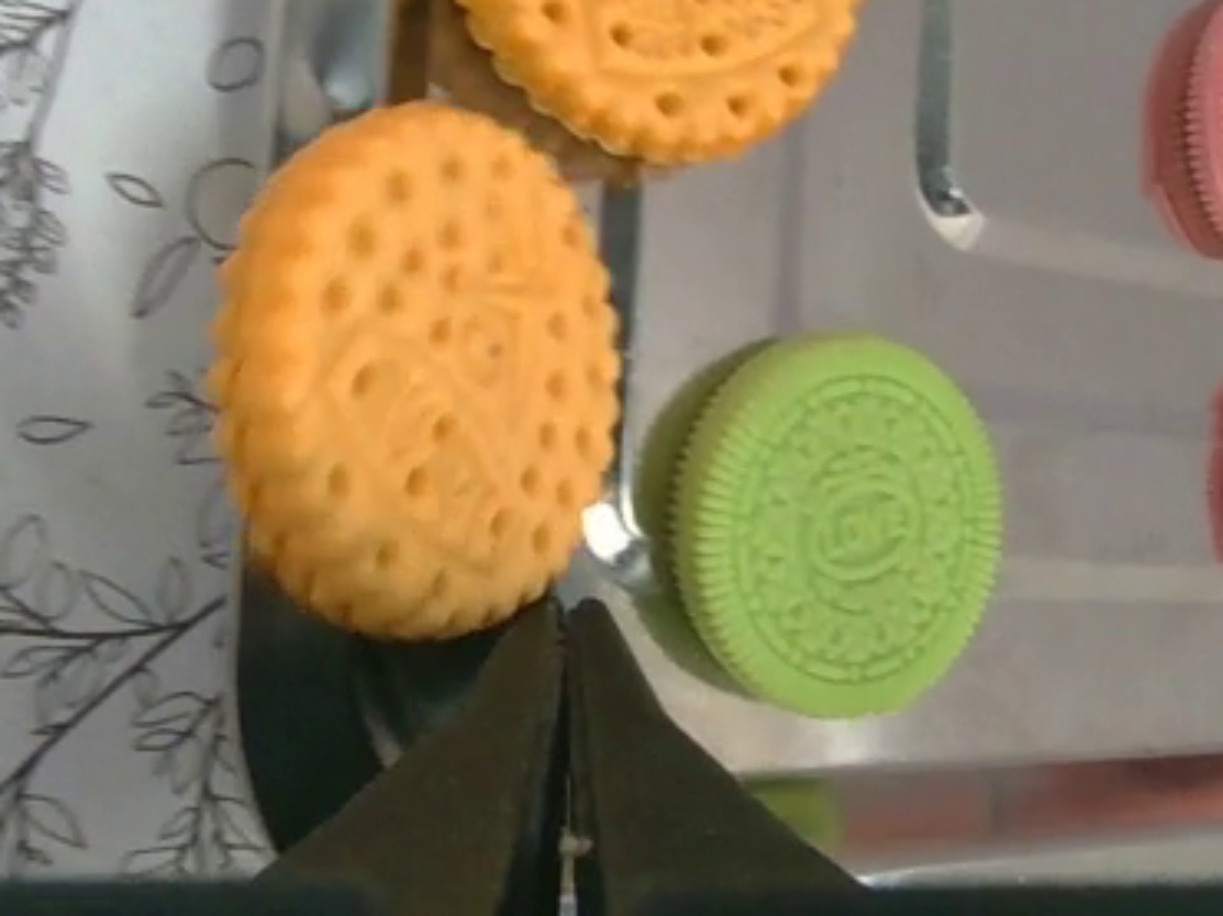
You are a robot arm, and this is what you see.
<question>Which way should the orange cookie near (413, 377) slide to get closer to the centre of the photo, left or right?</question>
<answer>right</answer>
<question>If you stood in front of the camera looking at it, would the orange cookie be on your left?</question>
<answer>no</answer>
